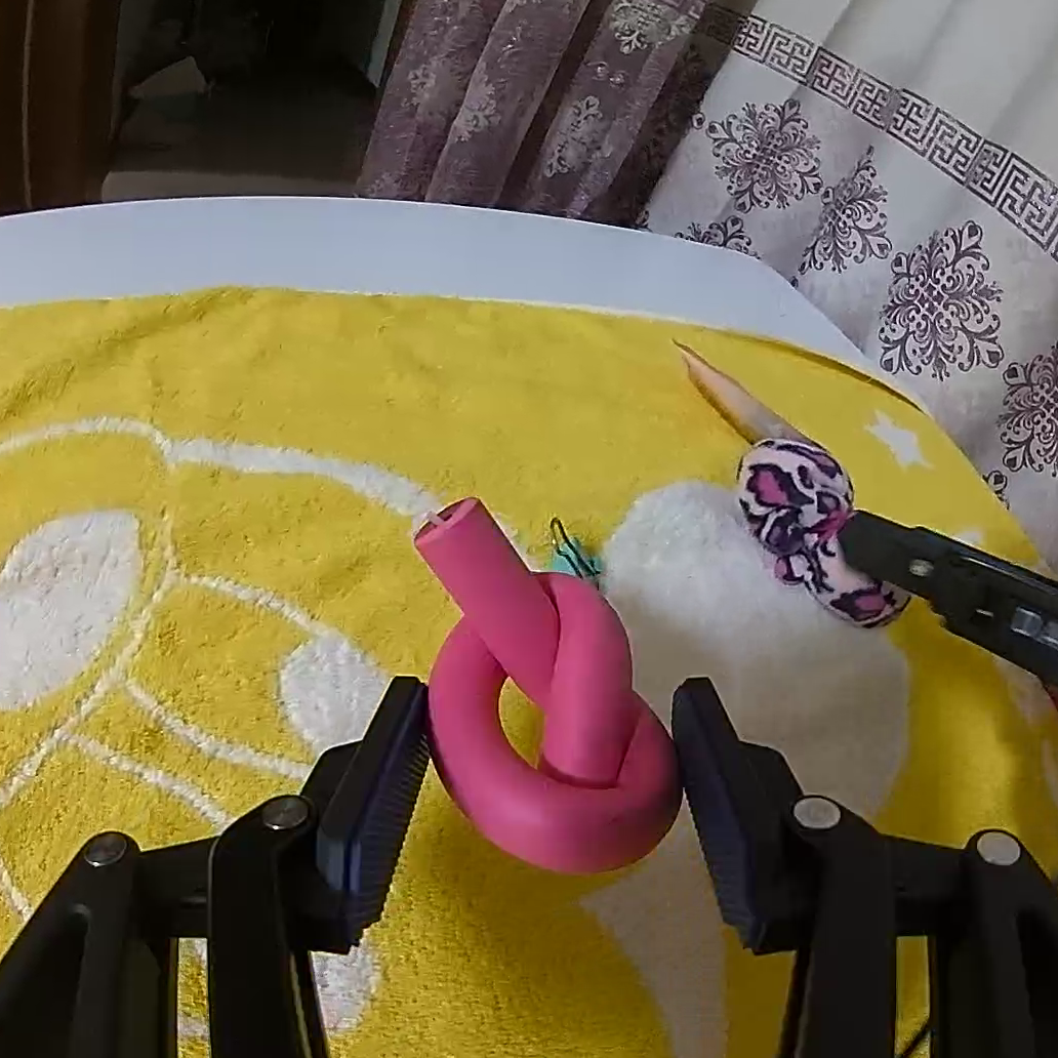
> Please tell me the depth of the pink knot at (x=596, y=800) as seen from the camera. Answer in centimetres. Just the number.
9.6
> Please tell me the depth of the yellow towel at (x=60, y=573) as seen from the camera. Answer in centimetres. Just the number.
14.9
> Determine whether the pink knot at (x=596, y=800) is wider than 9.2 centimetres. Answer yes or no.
No.
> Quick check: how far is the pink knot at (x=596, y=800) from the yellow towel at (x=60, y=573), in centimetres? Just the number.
16.7
